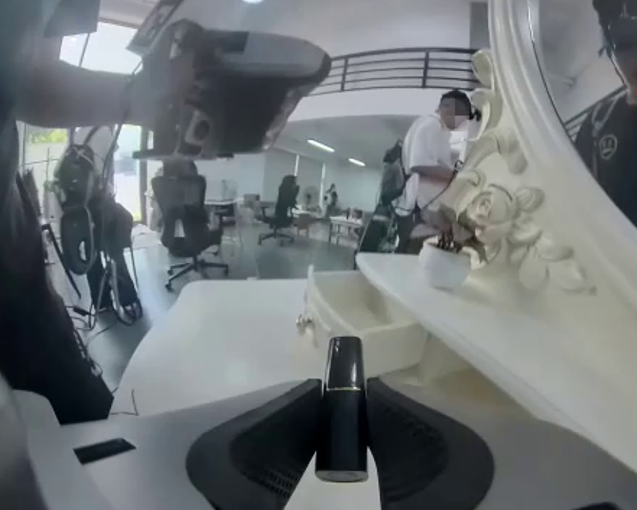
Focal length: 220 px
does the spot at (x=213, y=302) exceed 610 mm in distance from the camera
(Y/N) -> N.
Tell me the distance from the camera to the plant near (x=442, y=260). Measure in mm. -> 206 mm.
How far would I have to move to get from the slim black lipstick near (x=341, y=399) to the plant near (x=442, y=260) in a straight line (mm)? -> 177 mm.
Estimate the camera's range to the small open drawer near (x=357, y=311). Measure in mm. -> 304 mm.
